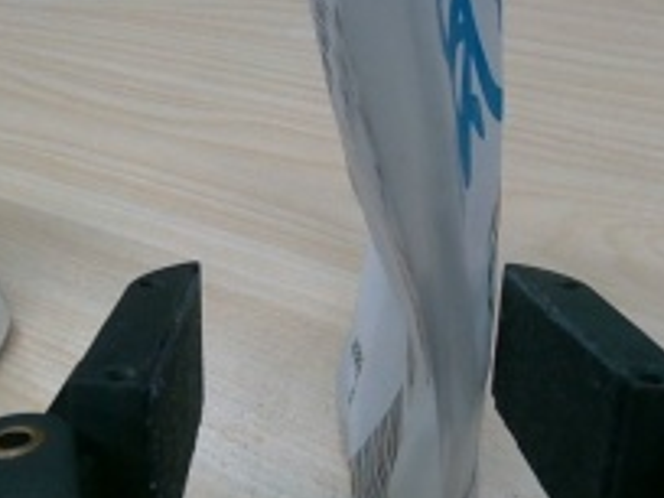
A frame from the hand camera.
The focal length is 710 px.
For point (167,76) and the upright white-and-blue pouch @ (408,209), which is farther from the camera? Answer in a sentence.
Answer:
The farther one is point (167,76).
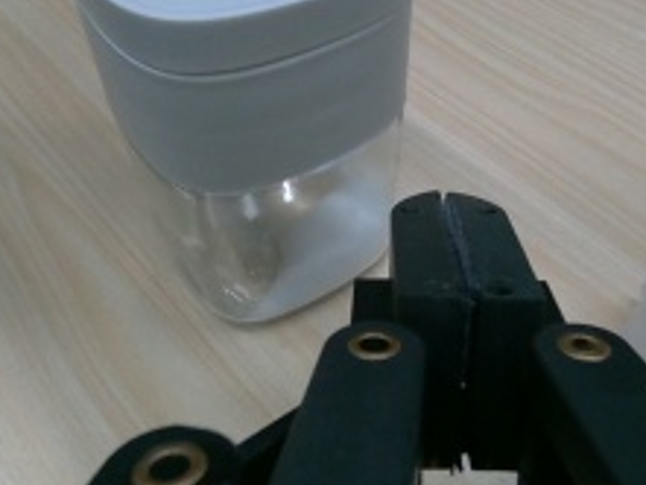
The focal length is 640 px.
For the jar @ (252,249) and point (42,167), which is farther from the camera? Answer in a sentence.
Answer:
The farther one is point (42,167).
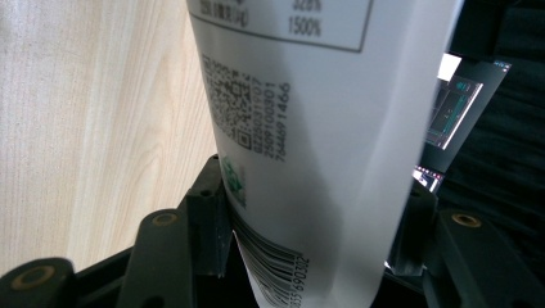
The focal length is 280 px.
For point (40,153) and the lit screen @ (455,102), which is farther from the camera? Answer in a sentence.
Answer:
The farther one is the lit screen @ (455,102).
